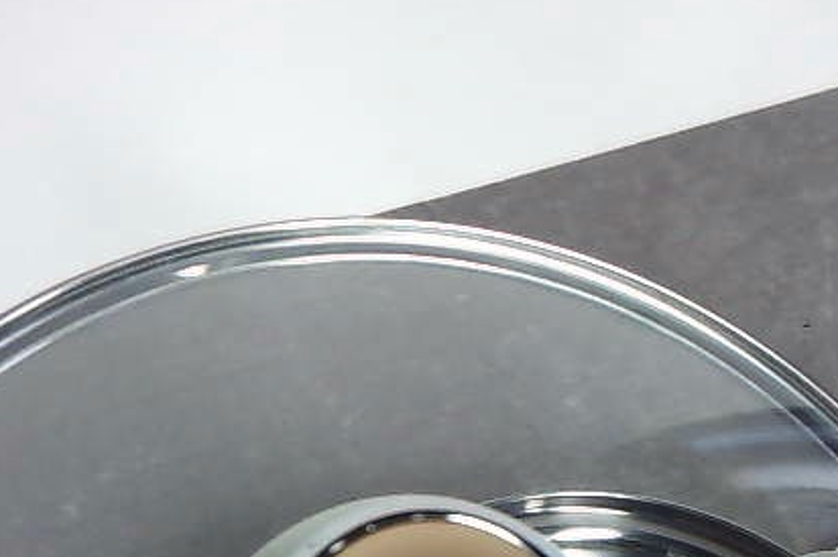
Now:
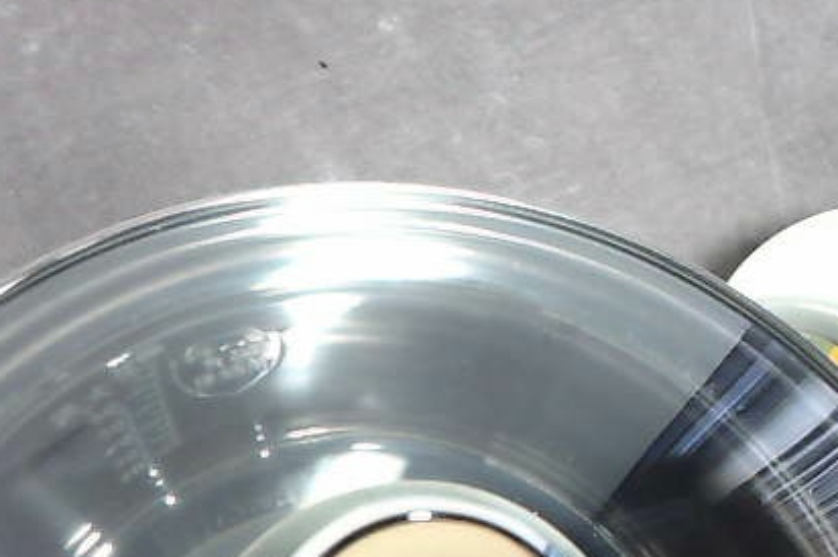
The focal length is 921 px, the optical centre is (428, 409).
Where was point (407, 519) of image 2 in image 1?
moved
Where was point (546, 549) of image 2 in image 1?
moved
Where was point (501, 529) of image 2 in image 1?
moved
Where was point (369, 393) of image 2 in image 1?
out of view
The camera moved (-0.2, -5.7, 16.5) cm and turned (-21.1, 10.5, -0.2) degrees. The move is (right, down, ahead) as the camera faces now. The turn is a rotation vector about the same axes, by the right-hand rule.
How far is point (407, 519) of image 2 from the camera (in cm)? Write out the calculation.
Same point in image 1: it moved, so can't triangulate
Estimated depth ≈ 11.2 cm
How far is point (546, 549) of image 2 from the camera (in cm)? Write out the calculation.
Same point in image 1: it moved, so can't triangulate
Estimated depth ≈ 11.2 cm
